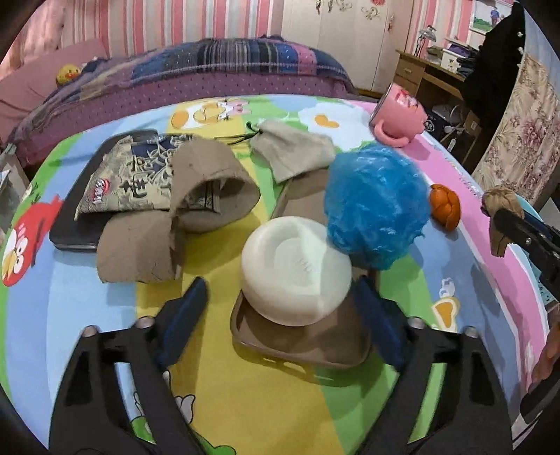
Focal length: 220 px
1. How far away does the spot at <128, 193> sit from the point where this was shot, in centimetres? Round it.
12 centimetres
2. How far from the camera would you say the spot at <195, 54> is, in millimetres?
676 millimetres
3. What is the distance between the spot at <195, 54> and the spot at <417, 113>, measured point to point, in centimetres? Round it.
92 centimetres
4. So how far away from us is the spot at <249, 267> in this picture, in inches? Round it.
4 inches
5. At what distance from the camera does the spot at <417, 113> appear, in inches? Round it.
9 inches
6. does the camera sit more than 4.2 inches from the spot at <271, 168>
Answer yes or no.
yes
